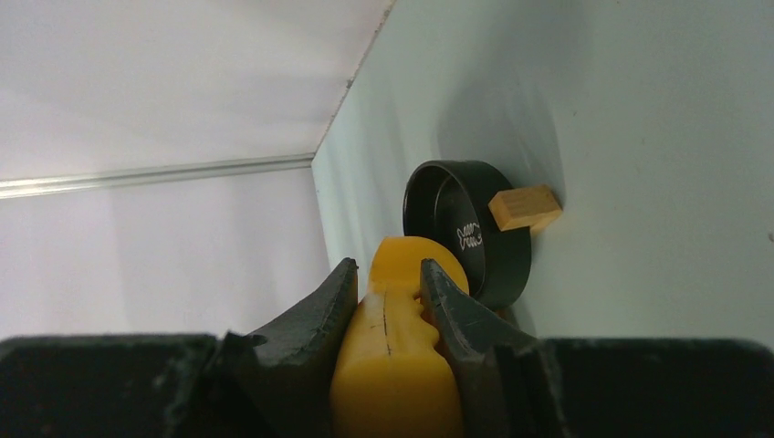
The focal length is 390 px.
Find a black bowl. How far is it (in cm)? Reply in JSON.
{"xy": [511, 260], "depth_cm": 26.1}
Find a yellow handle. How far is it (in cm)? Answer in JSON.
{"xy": [392, 366], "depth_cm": 6.8}
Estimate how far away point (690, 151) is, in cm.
18.0
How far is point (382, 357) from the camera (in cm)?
7.1
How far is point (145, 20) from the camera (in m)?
0.417
